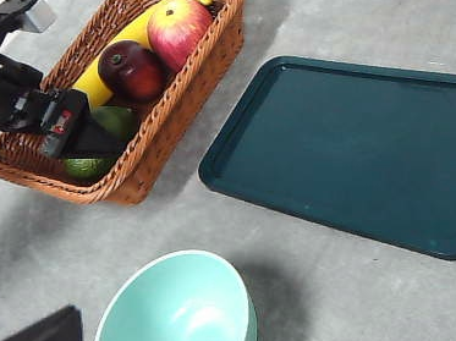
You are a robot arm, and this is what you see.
the dark tray located at <397, 157> forward distance from tips along the gripper's pointing direction:
0.323 m
lateral gap from the gripper to the dark tray located at <397, 157>:
0.093 m right
